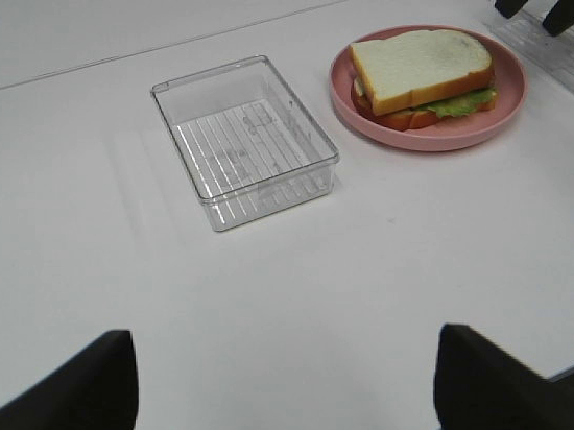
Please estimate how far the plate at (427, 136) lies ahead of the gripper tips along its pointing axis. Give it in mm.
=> 399
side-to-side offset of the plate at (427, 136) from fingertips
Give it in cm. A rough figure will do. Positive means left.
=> -15
